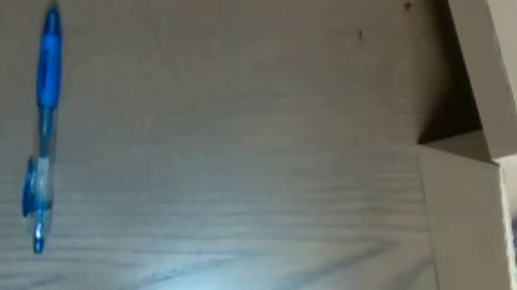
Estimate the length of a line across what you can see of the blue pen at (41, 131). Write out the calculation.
Actual size ≈ 14.3 cm
Edge pixels: (33, 247), (51, 4)
Size in the image = sqrt((51 - 33)^2 + (247 - 4)^2) = 244 px
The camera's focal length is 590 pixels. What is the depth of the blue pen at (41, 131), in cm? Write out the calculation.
Distance = focal length * actual size / size in the image = 590 * 14.3 / 244 = 34.6 cm
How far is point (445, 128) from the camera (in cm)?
41.4
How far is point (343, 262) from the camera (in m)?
0.410
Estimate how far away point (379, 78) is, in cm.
39.4
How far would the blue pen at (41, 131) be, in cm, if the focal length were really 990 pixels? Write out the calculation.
Distance = focal length * actual size / size in the image = 990 * 14.3 / 244 = 58.0 cm
